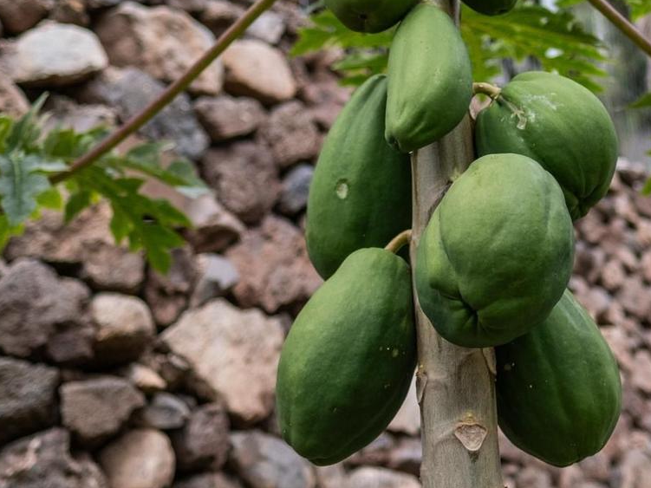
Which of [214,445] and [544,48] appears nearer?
[544,48]

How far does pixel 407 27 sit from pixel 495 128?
0.13 meters

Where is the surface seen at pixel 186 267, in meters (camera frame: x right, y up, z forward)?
(-0.41, -0.06, 3.34)

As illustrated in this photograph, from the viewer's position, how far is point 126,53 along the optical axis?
3.40m

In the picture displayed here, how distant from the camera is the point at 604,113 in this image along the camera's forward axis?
1.05 meters

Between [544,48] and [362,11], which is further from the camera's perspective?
[544,48]

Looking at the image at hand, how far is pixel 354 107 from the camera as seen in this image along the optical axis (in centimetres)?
114

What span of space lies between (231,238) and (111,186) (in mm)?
1600

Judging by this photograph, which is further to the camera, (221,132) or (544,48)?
(221,132)

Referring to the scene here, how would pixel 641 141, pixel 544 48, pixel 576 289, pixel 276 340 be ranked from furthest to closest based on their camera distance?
1. pixel 641 141
2. pixel 576 289
3. pixel 276 340
4. pixel 544 48

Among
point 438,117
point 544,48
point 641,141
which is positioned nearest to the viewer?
point 438,117

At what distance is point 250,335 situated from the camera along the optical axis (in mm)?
3424

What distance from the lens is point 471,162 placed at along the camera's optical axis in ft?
3.44

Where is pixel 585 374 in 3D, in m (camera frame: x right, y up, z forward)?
(0.24, -0.12, 1.00)

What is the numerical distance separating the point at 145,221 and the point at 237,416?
136cm

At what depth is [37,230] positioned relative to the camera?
3009 mm

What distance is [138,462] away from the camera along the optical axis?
9.92ft

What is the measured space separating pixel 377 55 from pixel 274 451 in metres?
1.80

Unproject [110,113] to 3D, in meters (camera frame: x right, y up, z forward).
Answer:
(-0.62, 0.39, 3.22)

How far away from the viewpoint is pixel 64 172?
1756 mm

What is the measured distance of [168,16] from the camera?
3.53 metres

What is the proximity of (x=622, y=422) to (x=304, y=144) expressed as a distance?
7.56 feet

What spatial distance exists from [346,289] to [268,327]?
2.50 m
